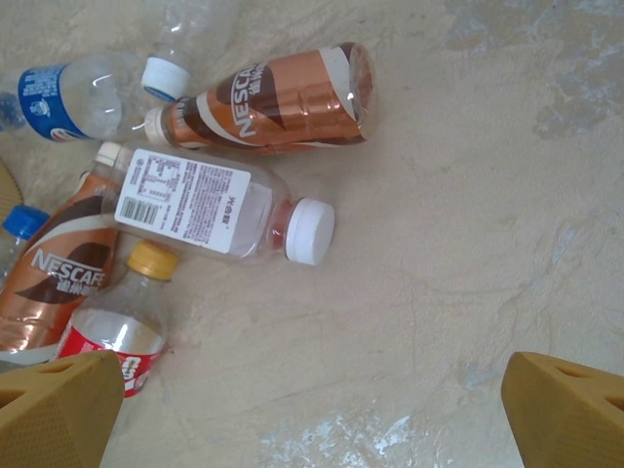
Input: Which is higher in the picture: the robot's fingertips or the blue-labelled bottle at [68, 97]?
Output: The blue-labelled bottle at [68, 97]
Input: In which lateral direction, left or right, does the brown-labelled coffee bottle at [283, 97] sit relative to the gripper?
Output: left
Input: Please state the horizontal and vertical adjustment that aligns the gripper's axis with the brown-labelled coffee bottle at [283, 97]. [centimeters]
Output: left 1.8, up 4.2
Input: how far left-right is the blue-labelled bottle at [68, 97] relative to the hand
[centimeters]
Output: left 17.3
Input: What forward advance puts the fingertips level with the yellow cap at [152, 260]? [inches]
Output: 5.7
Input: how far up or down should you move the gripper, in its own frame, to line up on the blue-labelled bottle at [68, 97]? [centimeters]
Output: up 3.6
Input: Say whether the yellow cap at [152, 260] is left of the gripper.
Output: Yes
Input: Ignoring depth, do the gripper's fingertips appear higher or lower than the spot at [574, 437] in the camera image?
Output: Higher
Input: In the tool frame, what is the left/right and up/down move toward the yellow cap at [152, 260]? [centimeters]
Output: left 10.5, down 5.7
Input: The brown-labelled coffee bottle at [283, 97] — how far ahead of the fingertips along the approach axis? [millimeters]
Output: 159
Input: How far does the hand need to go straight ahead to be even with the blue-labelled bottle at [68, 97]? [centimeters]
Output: 21.2
